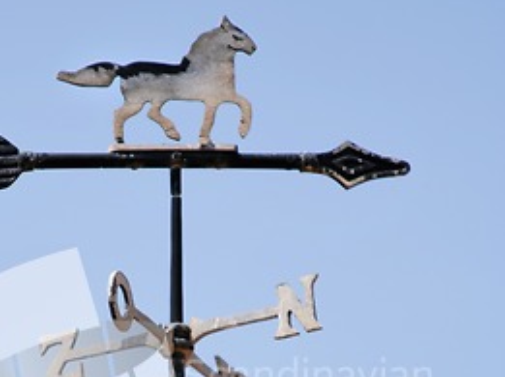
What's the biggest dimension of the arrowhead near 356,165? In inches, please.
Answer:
3.3in
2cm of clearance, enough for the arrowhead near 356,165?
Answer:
no
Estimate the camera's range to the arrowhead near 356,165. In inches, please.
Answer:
80.7in
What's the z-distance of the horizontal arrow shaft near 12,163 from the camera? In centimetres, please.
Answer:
196.2cm
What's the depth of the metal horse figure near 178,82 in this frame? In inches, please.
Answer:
82.6in
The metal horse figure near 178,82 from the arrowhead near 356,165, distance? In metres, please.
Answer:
0.176m
